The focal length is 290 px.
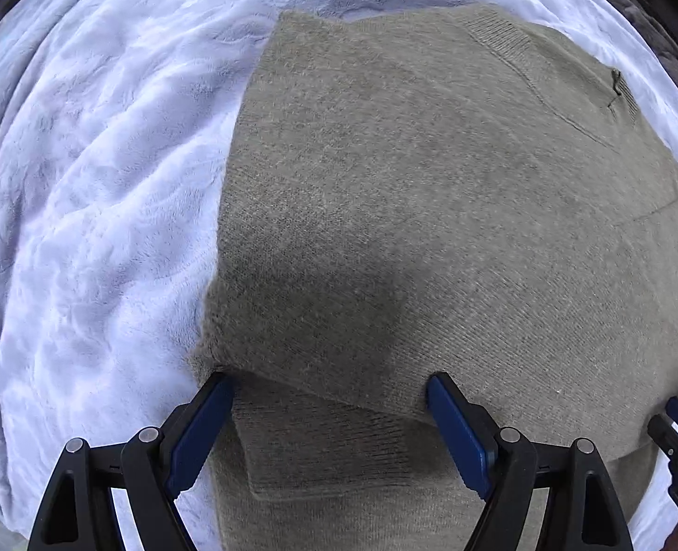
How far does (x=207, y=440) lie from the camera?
80 mm

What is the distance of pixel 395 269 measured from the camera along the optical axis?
0.403 ft

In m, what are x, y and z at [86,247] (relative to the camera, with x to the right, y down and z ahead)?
(-0.144, -0.019, 0.117)

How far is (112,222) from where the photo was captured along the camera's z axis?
0.385 ft

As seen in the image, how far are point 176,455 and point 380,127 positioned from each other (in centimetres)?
15.5

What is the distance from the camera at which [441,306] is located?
0.401 feet

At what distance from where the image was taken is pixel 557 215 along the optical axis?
0.127 meters

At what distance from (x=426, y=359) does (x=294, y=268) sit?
7.0cm

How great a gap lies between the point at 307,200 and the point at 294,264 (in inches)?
1.14

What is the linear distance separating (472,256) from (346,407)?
90 mm

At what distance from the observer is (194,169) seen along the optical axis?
121mm

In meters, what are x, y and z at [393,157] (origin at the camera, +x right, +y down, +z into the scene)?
(0.026, -0.057, 0.127)

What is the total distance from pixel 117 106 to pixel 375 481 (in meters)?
0.268

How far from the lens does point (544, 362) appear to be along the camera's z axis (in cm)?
12.3

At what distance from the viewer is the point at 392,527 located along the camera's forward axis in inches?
4.48

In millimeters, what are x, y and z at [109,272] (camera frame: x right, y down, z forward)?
(-119, -4, 114)

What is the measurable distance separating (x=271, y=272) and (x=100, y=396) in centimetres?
13.0

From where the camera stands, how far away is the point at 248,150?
0.396 ft
